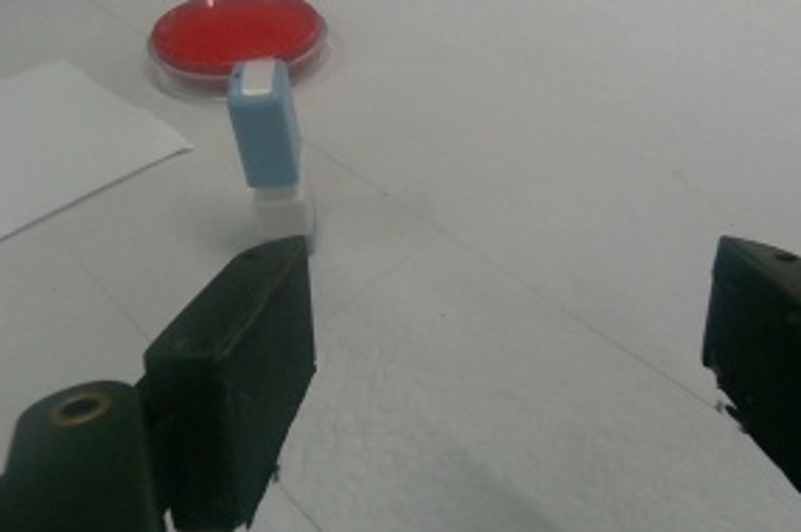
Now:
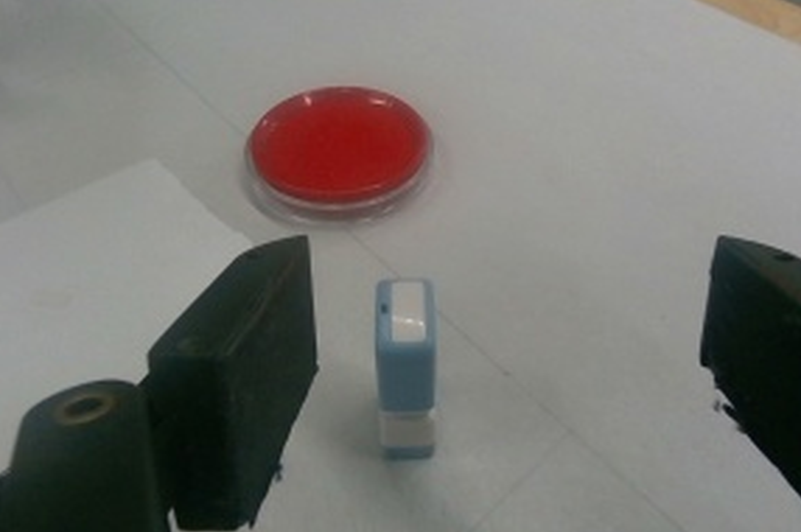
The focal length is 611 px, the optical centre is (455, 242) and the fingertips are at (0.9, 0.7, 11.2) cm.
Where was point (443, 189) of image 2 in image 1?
[340, 68]
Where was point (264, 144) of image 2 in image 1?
[166, 36]
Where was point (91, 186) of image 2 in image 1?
[0, 82]
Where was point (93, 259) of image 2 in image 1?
[1, 135]
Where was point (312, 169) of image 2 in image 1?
[210, 51]
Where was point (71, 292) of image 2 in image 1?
out of view
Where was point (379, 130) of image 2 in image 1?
[276, 21]
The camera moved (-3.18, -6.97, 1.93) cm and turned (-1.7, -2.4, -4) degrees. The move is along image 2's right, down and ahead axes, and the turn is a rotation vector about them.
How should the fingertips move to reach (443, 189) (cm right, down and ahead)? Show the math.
Match in image 1: (340, 68)
Lens distortion: small
With the camera's turn undone = (340, 68) rotated by (1.7, 2.4, 4) degrees = (378, 43)
Parallax in y = 43 - 189 = -146 px
Pixels from centre = 43 - 242 = -199 px
Depth = (focal length * move down - pixels from centre * move ahead) / parallax = (611 * (-6.97) - (-199) * 1.93) / (-146) = (-4258.67 - (-384.07)) / (-146) = -3874.6 / (-146) = 26.5 cm
Right of the camera = (x - centre x) * depth / focal length = (443 - 455) * 26.5 / 611 = -0.5 cm
Down from the camera = (y - centre y) * depth / focal length = (189 - 242) * 26.5 / 611 = -2.3 cm
From the fingertips = (right, down, depth) - fingertips = (-0.5, -2.3, 26.5) - (0.9, 0.7, 11.2) = (-1.4, -3.0, 15.3) cm
Between the fingers? no
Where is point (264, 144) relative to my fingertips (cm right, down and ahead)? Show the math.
Match in image 1: (166, 36)
Lens distortion: small
With the camera's turn undone = (166, 36) rotated by (1.7, 2.4, 4) degrees = (209, 1)
Parallax in y = 1 - 144 = -143 px
Pixels from centre = 1 - 242 = -241 px
Depth = (focal length * move down - pixels from centre * move ahead) / parallax = (611 * (-6.97) - (-241) * 1.93) / (-143) = (-4258.67 - (-465.13)) / (-143) = -3793.54 / (-143) = 26.5 cm
Right of the camera = (x - centre x) * depth / focal length = (264 - 455) * 26.5 / 611 = -8.3 cm
Down from the camera = (y - centre y) * depth / focal length = (144 - 242) * 26.5 / 611 = -4.3 cm
From the fingertips = (right, down, depth) - fingertips = (-8.3, -4.3, 26.5) - (0.9, 0.7, 11.2) = (-9.2, -5.0, 15.3) cm
Between the fingers? no
